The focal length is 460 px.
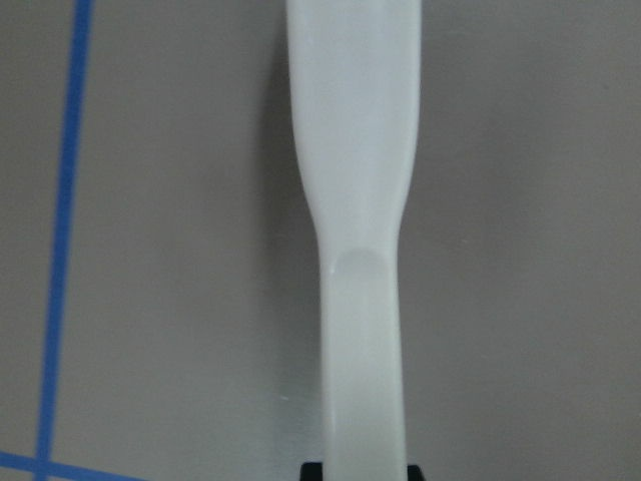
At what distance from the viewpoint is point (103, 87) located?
261mm

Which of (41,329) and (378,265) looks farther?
(41,329)

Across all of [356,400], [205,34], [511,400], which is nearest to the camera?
[356,400]

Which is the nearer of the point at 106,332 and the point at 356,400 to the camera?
the point at 356,400

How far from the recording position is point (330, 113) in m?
0.145

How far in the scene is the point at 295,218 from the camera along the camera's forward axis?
0.884 feet

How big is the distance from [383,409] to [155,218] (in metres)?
0.186

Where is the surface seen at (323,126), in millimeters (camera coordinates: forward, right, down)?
(146, 0, -35)

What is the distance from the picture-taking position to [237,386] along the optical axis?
285 millimetres

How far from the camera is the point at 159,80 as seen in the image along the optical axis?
26.0 cm

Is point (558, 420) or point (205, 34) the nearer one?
point (205, 34)

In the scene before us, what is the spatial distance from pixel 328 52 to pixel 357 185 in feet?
0.138

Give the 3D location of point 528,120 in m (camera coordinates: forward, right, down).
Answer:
(0.258, 0.115, -0.066)

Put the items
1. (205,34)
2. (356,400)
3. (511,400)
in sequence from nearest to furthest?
(356,400), (205,34), (511,400)

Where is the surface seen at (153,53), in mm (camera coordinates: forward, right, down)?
(257, -93, -103)

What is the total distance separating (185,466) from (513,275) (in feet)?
0.769

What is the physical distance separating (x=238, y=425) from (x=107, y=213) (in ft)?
0.496

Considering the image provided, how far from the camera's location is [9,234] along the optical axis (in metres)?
0.274

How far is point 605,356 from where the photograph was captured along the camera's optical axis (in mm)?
277

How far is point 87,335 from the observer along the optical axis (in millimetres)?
282

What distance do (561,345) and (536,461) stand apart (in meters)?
0.076

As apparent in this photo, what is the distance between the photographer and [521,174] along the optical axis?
0.861 feet

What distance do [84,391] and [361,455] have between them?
219mm
